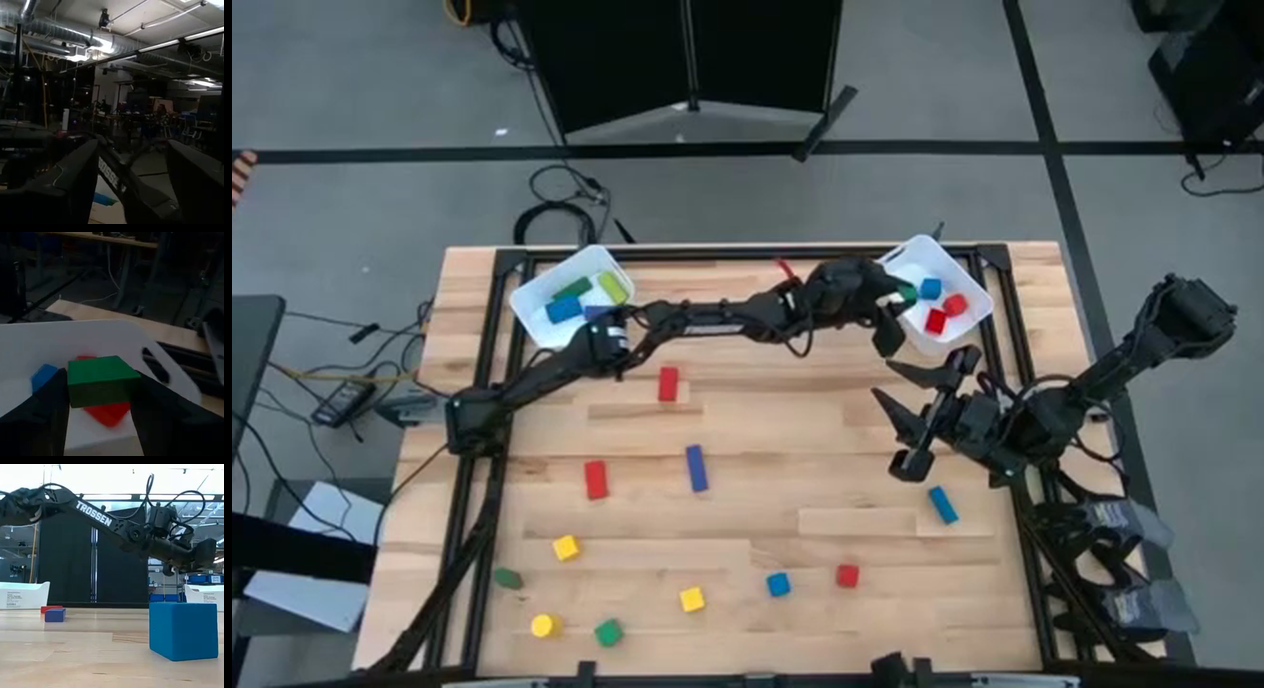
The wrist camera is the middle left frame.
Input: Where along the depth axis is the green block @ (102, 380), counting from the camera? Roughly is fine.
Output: 9 centimeters
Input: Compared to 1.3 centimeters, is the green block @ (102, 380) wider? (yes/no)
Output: Yes
